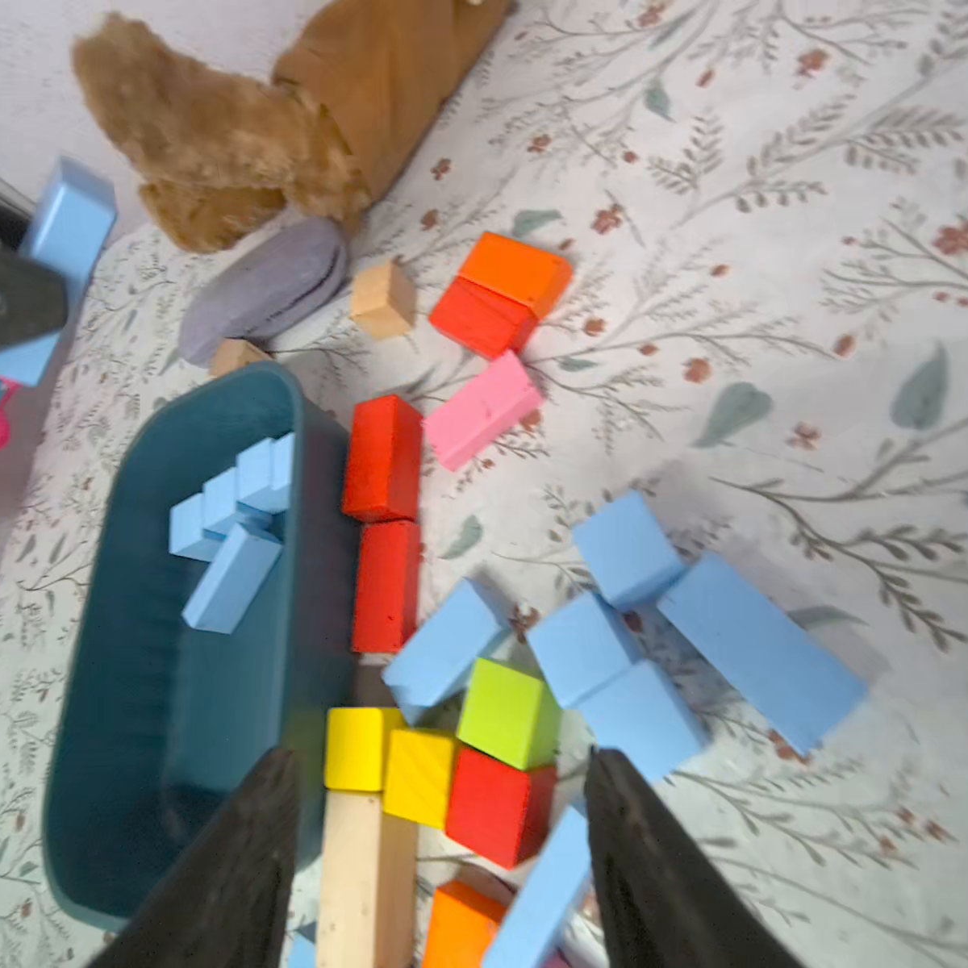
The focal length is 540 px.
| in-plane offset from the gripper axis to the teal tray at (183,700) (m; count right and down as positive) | (-0.164, +0.179) |
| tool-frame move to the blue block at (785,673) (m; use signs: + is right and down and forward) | (+0.111, +0.046, +0.070) |
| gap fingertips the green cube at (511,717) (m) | 0.118 |
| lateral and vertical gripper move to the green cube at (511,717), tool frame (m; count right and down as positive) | (+0.024, +0.081) |
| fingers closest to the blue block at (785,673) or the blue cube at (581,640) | blue cube |
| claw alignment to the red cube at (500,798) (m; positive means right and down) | (+0.020, +0.099) |
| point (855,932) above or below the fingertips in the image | below |
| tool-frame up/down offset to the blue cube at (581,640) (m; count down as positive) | +0.053 |
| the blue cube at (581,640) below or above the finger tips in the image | above |
